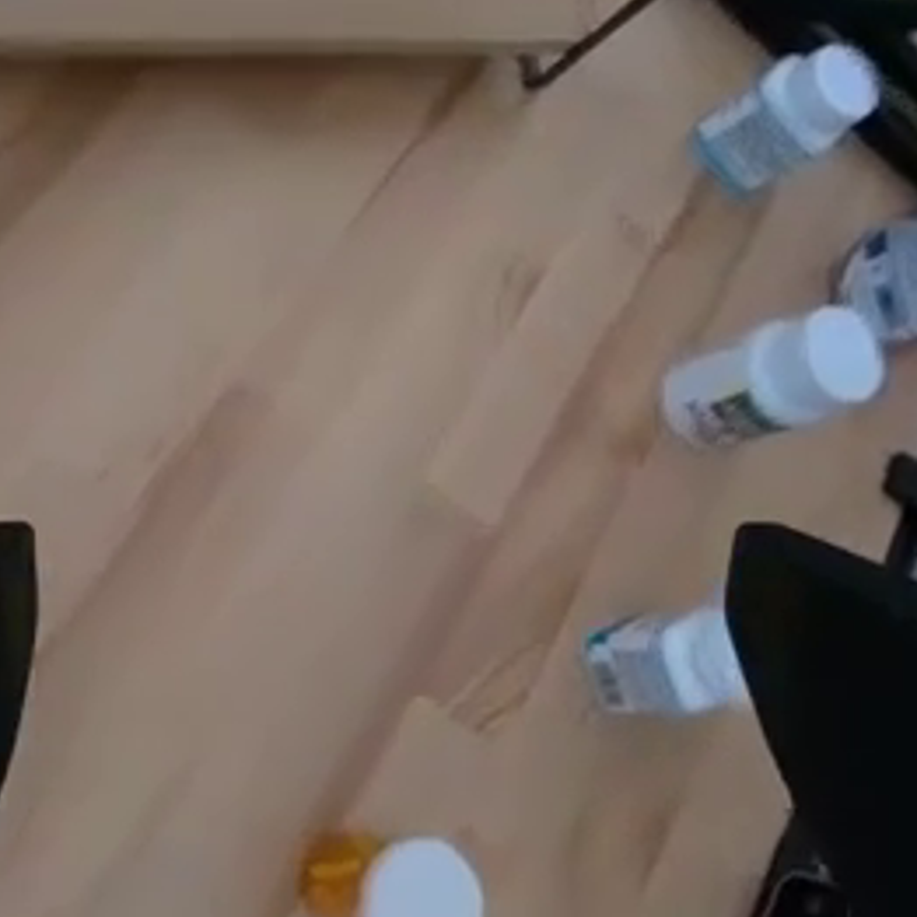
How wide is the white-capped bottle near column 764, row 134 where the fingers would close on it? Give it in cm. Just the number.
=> 5.0
